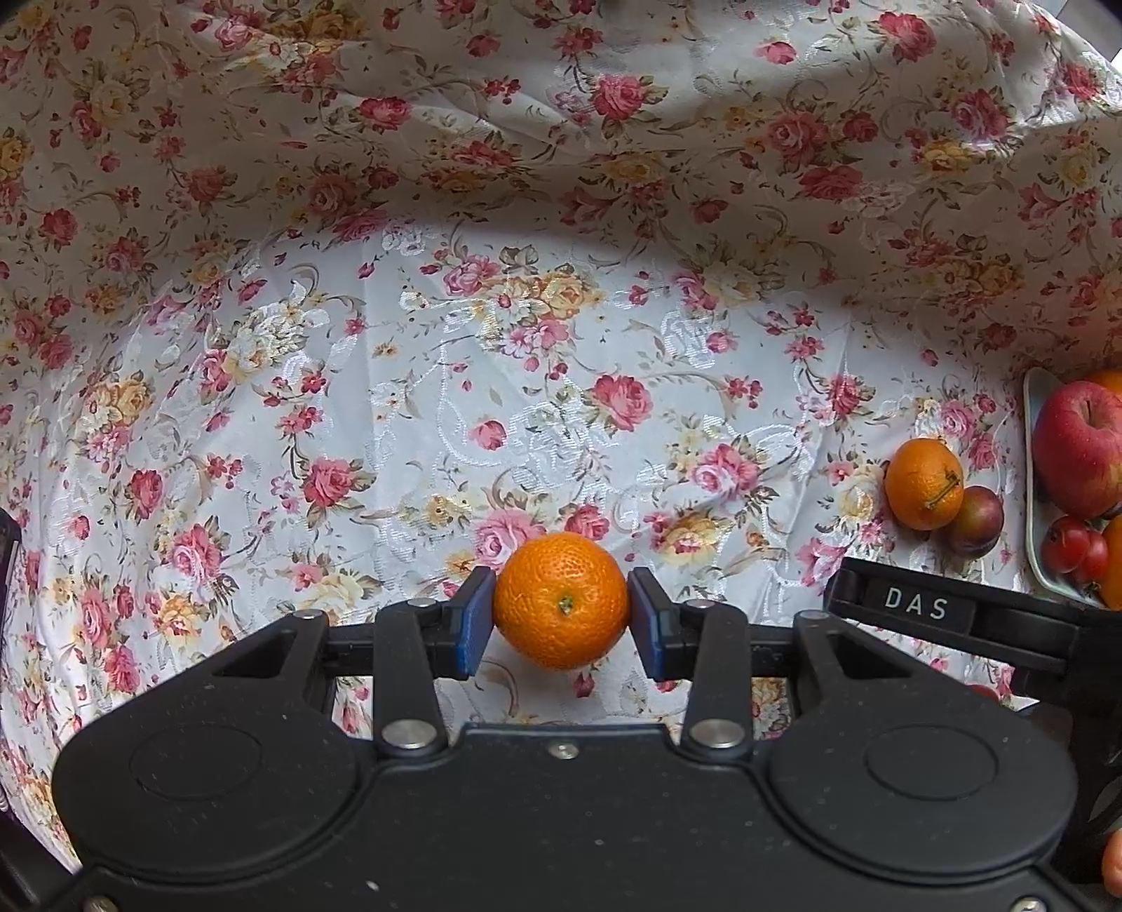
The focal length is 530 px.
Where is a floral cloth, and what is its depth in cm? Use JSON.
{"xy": [368, 299], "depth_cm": 23.0}
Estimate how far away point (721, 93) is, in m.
0.17
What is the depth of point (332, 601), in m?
0.19
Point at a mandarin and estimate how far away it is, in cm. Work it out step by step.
Pixel: (559, 590)
Edge pixels: (506, 564), (618, 638)
Apparent span = √((618 - 506)² + (638 - 564)²) = 134 px
True span ≈ 3.6 cm
Depth = focal length × true span / apparent span = 530 × 3.6 / 134 = 14.2 cm
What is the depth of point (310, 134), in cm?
19.3
